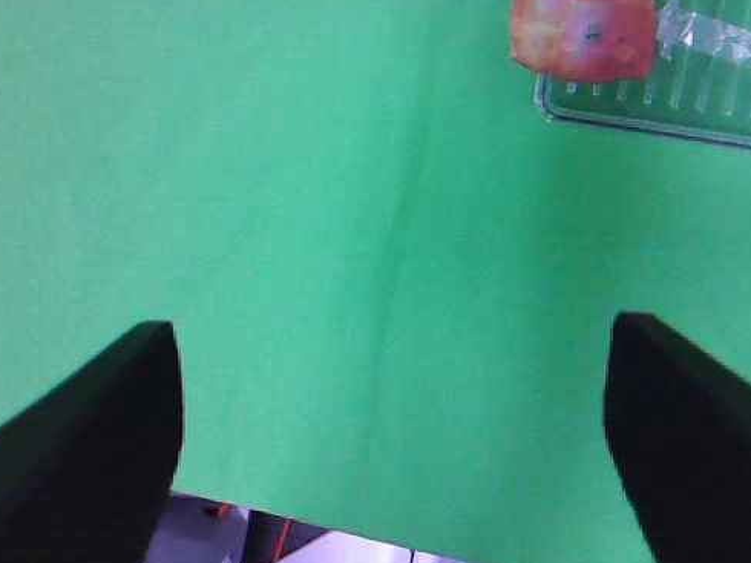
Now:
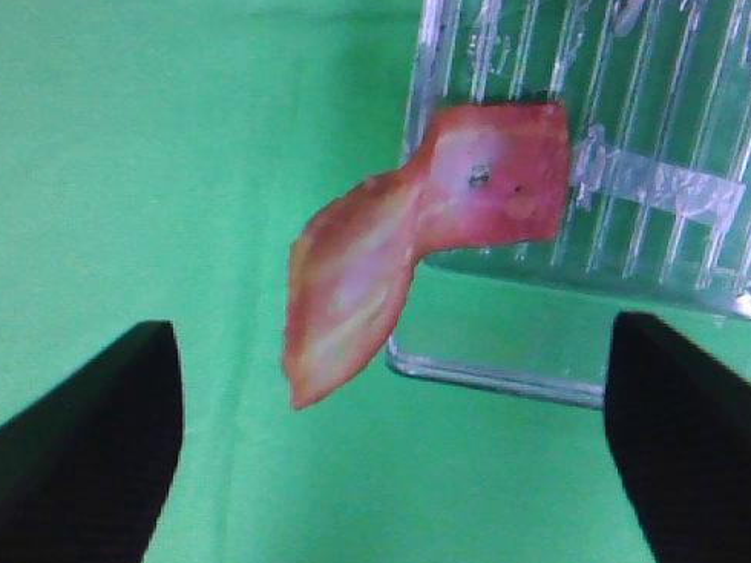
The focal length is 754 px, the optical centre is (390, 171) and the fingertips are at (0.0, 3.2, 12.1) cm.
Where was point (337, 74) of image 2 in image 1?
out of view
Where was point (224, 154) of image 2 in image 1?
[411, 25]
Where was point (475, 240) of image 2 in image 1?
[591, 77]
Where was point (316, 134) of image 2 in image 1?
[477, 9]
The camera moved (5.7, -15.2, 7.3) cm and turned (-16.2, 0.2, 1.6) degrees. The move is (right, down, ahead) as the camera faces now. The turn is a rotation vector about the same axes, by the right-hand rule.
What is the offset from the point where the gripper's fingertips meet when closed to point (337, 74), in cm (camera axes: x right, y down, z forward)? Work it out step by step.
Same point in image 1: out of view, so can't triangulate
Estimated depth ≈ 22.4 cm
Right of the camera = (x − centre x) × depth / focal length = (337 − 390) × 22.4 / 754 = -1.6 cm
Down from the camera = (y − centre y) × depth / focal length = (74 − 171) × 22.4 / 754 = -2.9 cm
From the fingertips = (right, down, depth) − fingertips = (-1.6, -2.9, 22.4) − (0.0, 3.2, 12.1) = (-1.6, -6.1, 10.3) cm
Would closing now pinch that exact spot? no
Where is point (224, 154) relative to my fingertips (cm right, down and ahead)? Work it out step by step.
Same point in image 1: (411, 25)
Lens distortion: small
Without the rotation = (411, 25) rotated by (16.2, -0.2, -1.6) degrees = (403, -216)
Disparity in y = -216 − 154 = -370 px
Pixels from centre = -216 − 171 = -387 px
Depth = (focal length × move down − pixels from centre × move ahead) / disparity = (754 × (-15.2) − (-387) × 7.3) / (-370) = (-11460.8 − (-2825.1)) / (-370) = -8635.7 / (-370) = 23.3 cm
Right of the camera = (x − centre x) × depth / focal length = (224 − 390) × 23.3 / 754 = -5.1 cm
Down from the camera = (y − centre y) × depth / focal length = (154 − 171) × 23.3 / 754 = -0.5 cm
From the fingertips = (right, down, depth) − fingertips = (-5.1, -0.5, 23.3) − (0.0, 3.2, 12.1) = (-5.1, -3.7, 11.2) cm
Would closing now pinch that exact spot? no
